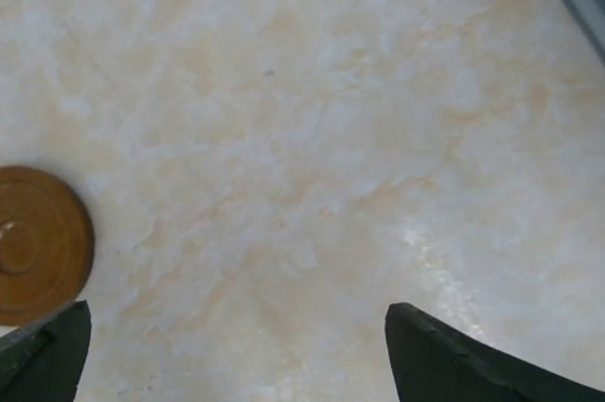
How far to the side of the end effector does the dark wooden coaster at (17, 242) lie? Left: 15.5cm
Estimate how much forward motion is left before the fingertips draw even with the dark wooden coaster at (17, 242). 13.9cm
